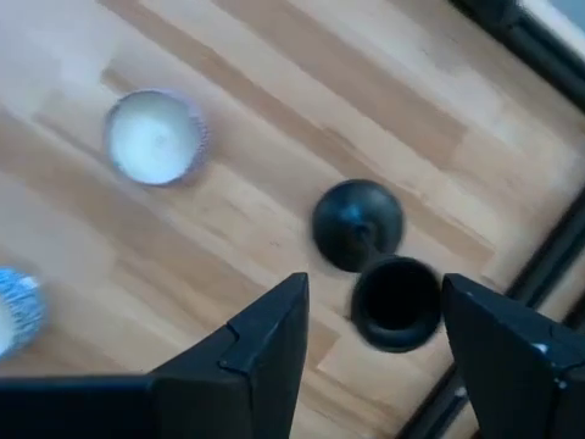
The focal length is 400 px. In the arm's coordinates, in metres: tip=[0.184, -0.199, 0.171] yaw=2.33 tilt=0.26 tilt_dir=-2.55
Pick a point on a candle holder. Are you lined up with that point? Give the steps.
Candle holder: pixel (357, 220)
Going straight down, the gripper lands at: (375, 269)
Error right in the image ≈ 0.006 m, after correcting for the viewing angle (in raw pixels, the point is left of the landing spot)
Error up in the image ≈ -0.001 m
Image right, in the arm's axes = (cos(yaw), sin(yaw)) = (cos(2.33), sin(2.33)) = (-0.688, 0.725)
Image up, in the arm's axes = (-sin(yaw), cos(yaw)) = (-0.725, -0.688)
Move = error right · image right + error up · image up = 0.006 · (-0.688, 0.725) + (-0.001) · (-0.725, -0.688) = (-0.003, 0.005) m
Goal = tip + move = (0.184, -0.199) + (-0.003, 0.005) = (0.181, -0.194) m
Length of the move = √((-0.003)² + 0.005²) = 0.006 m
Lined up (within 0.02 m)? 0.006 < 0.02, so yes
